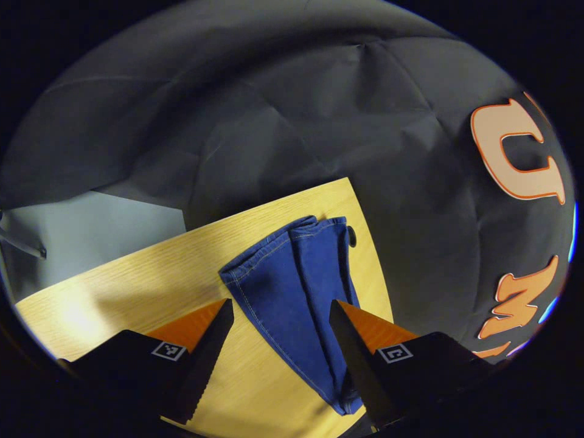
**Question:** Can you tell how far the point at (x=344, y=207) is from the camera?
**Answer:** It's about 482 mm away.

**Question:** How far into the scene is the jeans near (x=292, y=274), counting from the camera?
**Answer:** 246 mm.

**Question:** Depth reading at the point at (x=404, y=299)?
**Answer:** 571 mm from the camera.

